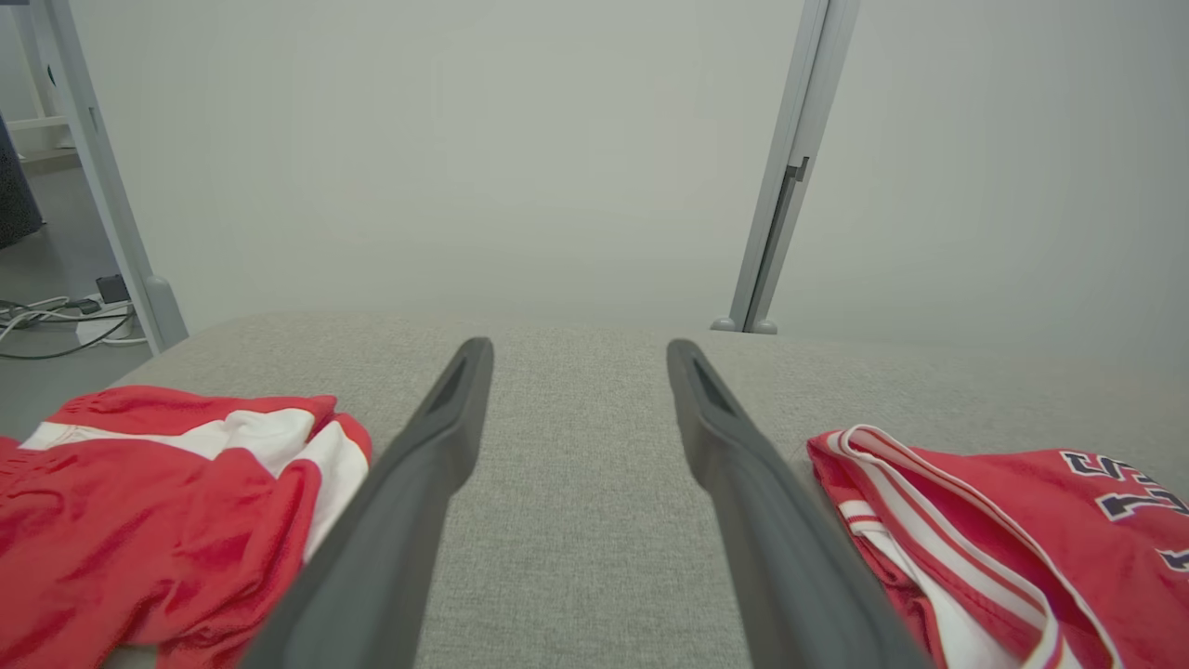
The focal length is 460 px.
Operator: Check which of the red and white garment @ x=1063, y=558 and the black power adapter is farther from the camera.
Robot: black power adapter
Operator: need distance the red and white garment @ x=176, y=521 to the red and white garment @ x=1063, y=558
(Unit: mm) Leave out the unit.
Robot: 399
